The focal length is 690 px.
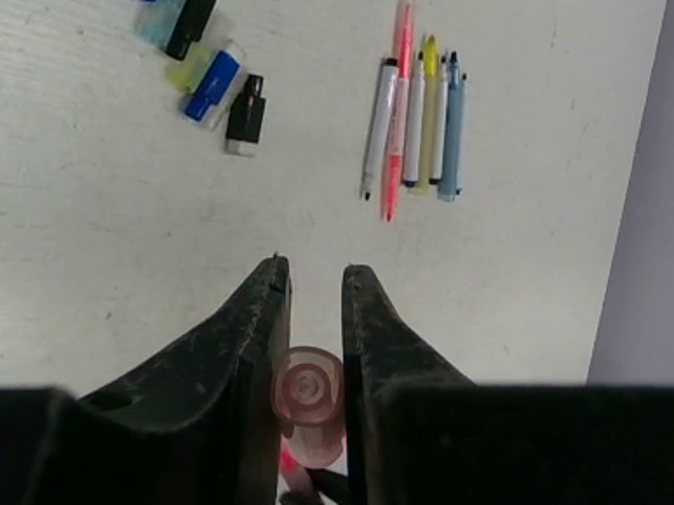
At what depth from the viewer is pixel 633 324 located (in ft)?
2.763

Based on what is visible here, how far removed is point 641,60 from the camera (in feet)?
2.468

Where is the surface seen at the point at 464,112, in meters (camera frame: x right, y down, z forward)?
(0.093, -0.103, 0.494)

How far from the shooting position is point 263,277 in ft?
0.434

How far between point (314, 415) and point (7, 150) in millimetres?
197

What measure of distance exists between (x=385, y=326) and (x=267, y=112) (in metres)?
0.264

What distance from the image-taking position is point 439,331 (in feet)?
1.778

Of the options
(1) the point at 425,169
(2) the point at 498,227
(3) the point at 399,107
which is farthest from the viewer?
(2) the point at 498,227

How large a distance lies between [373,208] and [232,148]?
13.2cm

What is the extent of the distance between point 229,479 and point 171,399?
0.036 feet

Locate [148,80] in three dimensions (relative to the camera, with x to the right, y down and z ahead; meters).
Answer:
(-0.083, -0.075, 0.296)

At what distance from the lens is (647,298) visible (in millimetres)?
831

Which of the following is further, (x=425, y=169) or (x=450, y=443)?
(x=425, y=169)

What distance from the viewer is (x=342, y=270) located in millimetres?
430

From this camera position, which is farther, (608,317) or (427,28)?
(608,317)

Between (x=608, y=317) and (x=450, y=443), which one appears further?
(x=608, y=317)

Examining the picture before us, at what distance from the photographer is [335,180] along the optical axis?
15.95 inches

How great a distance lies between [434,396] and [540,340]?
2.298 ft

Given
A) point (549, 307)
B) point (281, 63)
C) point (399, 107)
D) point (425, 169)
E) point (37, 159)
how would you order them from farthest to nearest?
point (549, 307) > point (425, 169) > point (399, 107) > point (281, 63) > point (37, 159)

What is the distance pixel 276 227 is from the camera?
0.377 meters

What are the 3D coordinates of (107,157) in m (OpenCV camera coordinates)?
(-0.098, -0.041, 0.291)

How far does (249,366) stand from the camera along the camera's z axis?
0.091 m

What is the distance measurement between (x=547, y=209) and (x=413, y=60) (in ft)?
0.895
